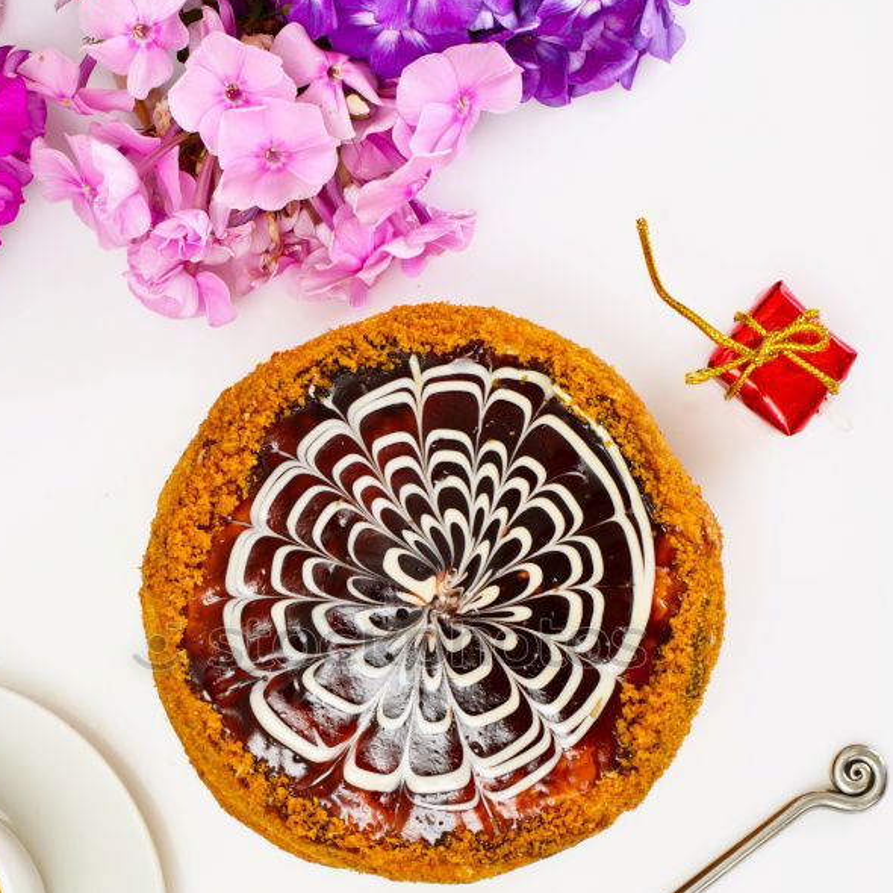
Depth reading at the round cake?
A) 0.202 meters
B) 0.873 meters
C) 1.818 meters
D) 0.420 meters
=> D)
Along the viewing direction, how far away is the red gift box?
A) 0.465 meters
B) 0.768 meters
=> A)
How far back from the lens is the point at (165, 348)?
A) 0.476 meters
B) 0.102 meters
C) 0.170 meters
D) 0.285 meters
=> A)
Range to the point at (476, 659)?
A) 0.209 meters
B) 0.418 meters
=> B)
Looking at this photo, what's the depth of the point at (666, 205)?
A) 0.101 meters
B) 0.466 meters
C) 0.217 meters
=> B)
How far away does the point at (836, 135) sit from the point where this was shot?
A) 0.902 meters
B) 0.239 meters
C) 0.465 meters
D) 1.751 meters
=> C)
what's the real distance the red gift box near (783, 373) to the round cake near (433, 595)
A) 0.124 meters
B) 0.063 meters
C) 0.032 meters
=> A)
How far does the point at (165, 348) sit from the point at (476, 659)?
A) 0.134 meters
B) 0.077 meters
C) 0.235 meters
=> A)
